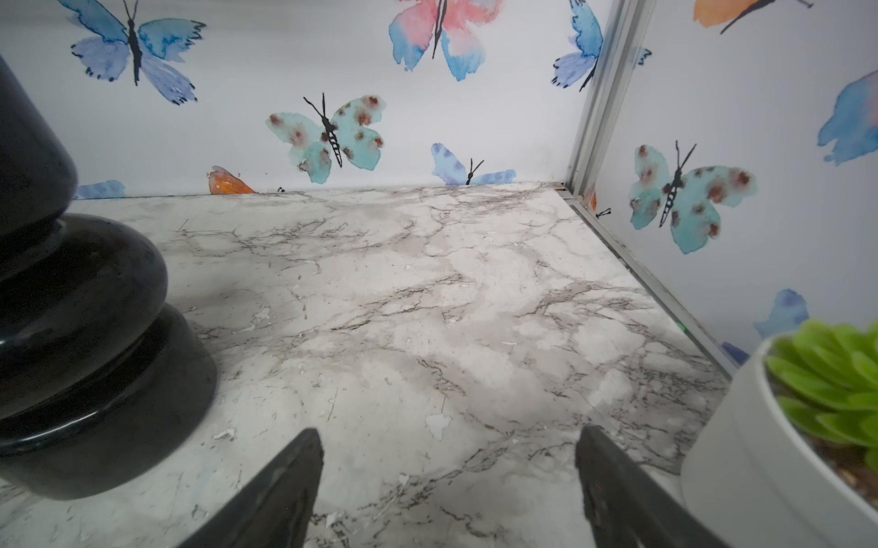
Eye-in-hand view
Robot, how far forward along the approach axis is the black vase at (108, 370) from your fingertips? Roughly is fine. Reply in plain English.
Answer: For the fingertips to be even with the black vase at (108, 370), the arm must advance 38 millimetres.
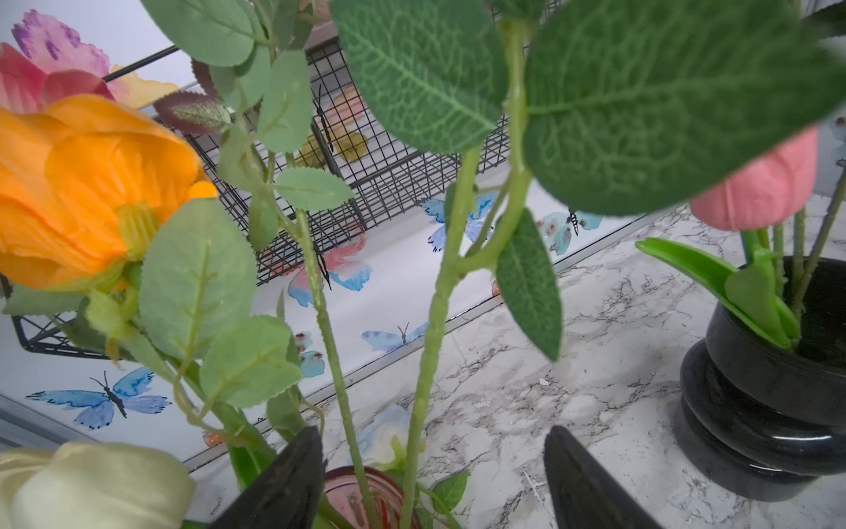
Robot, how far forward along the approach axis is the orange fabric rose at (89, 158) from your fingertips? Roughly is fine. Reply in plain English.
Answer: For the fingertips to be even with the orange fabric rose at (89, 158), the arm must advance 43 millimetres.
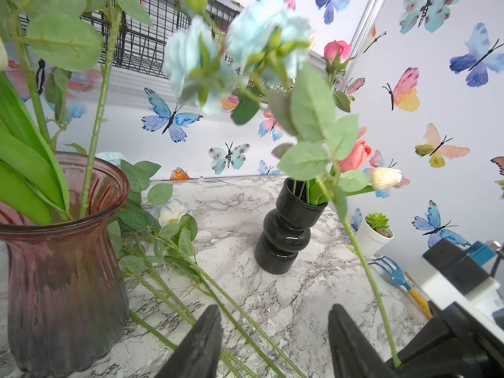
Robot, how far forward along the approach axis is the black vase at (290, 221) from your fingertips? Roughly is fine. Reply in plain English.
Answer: For the fingertips to be even with the black vase at (290, 221), the arm must advance 262 millimetres.
